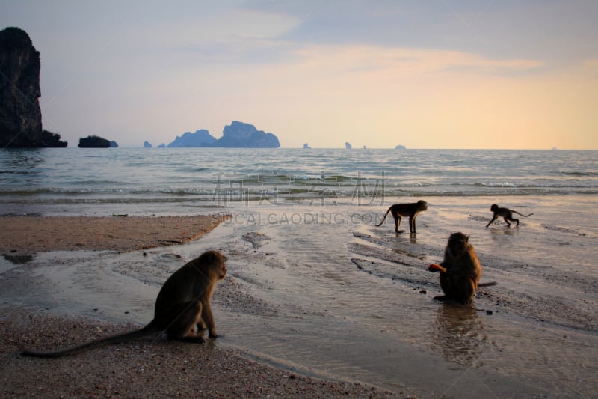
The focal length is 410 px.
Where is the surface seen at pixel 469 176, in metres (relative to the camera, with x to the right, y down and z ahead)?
(13.81, -1.88, 33.44)

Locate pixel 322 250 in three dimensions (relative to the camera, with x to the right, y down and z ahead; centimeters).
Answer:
(48, 105, 847)

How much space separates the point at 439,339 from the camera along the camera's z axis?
4.32 meters

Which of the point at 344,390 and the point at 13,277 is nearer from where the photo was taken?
the point at 344,390

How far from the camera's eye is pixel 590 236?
10.1 metres

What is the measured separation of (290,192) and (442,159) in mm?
45208

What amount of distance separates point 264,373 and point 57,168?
121 feet

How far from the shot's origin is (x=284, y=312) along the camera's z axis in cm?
495

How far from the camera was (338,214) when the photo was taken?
1362 centimetres

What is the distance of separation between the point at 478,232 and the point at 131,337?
9.59m

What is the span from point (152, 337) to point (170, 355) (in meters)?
0.47

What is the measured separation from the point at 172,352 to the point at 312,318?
1.62 m

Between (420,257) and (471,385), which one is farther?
(420,257)

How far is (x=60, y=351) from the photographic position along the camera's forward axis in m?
3.66

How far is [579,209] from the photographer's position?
1534cm

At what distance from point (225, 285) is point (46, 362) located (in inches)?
104

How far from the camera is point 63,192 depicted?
1966 cm

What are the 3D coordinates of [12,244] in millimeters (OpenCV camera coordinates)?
(-5777, 904, 8297)

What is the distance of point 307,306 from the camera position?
519cm

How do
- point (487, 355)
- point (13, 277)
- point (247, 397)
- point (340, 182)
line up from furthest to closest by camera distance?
1. point (340, 182)
2. point (13, 277)
3. point (487, 355)
4. point (247, 397)

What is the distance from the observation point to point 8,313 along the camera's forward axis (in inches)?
185

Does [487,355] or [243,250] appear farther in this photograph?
[243,250]

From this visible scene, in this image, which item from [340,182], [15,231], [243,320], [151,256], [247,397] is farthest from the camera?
[340,182]
